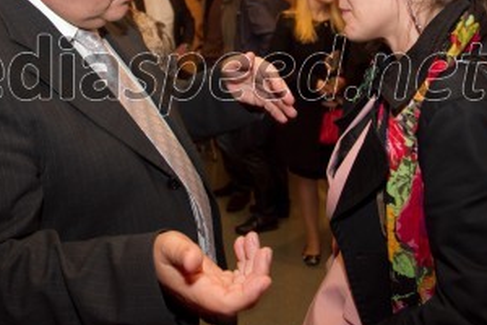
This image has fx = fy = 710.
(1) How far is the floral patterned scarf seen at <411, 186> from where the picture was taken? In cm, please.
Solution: Approximately 121.4 cm
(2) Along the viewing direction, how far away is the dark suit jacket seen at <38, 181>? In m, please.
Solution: Approximately 1.098 m
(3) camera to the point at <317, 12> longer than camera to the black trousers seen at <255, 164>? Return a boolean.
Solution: False
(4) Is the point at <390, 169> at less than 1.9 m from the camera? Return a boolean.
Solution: True
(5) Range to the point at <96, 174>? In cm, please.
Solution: Approximately 116.5 cm
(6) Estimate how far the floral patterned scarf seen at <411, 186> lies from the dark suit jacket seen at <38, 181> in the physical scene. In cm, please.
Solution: Approximately 61.5 cm
